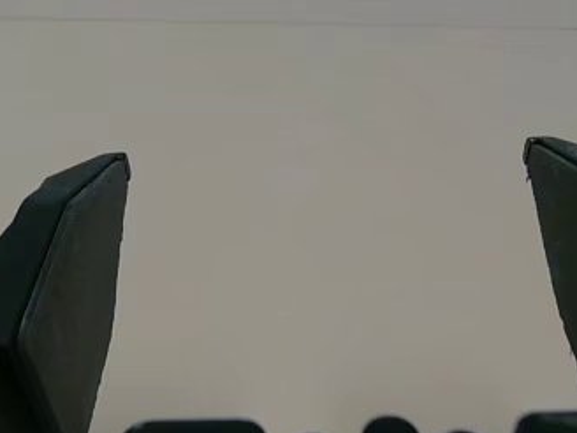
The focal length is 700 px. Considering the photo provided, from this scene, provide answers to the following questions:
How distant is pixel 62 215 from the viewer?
95 millimetres

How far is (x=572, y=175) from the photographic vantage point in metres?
0.11

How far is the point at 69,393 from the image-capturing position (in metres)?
0.09

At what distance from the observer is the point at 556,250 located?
112 mm

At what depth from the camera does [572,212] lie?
0.11 meters

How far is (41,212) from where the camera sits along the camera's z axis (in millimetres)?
95

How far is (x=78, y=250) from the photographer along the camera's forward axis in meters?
0.10

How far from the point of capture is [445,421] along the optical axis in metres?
0.22
